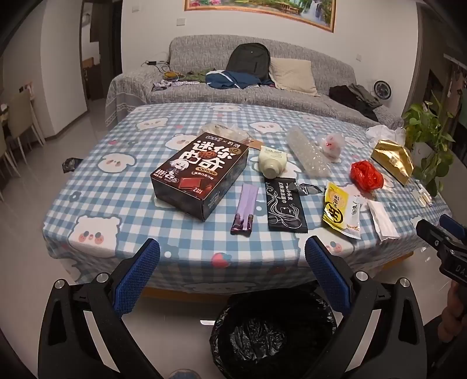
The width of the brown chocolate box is 99 mm.
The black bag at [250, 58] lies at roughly 1219 mm from the camera.
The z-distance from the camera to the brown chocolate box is 231 mm.
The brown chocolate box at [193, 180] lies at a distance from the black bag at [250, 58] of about 1508 mm.
